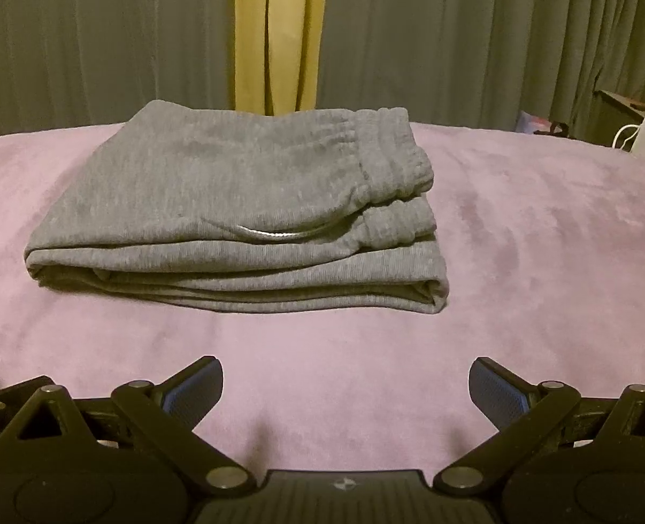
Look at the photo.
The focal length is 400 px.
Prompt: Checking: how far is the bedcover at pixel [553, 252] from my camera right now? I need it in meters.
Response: Approximately 0.338 m.

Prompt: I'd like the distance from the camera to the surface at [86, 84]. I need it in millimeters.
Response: 1071 mm, roughly.

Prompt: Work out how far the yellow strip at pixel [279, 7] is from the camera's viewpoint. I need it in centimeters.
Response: Depth: 98.5 cm.

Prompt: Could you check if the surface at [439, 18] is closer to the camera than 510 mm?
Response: nope

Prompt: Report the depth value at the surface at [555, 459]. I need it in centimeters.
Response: Somewhere near 5.4 cm.

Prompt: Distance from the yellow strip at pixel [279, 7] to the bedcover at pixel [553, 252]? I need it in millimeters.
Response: Close to 1042 mm.

